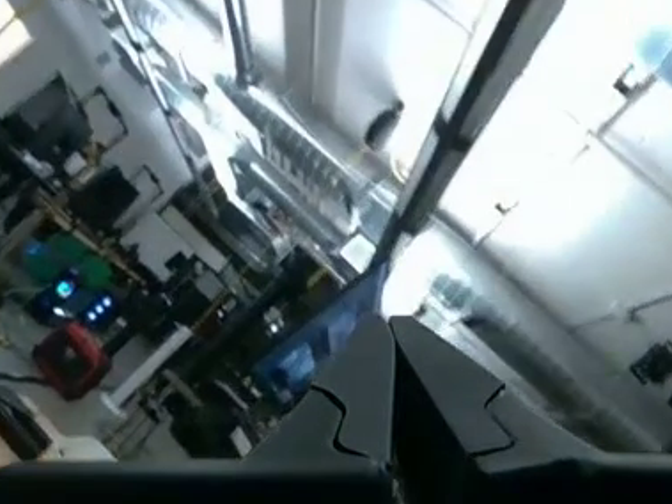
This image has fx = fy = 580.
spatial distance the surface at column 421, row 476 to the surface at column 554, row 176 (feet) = 9.9
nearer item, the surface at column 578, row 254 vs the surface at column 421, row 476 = surface at column 421, row 476
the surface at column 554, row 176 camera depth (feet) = 9.4
